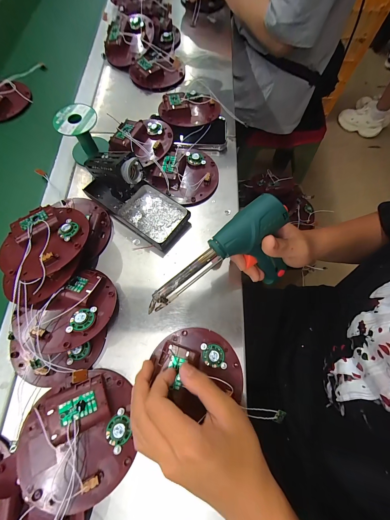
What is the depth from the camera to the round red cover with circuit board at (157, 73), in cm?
47.3
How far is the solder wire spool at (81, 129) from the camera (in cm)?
38.0
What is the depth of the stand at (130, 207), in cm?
31.1
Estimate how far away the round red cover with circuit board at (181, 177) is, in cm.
37.9
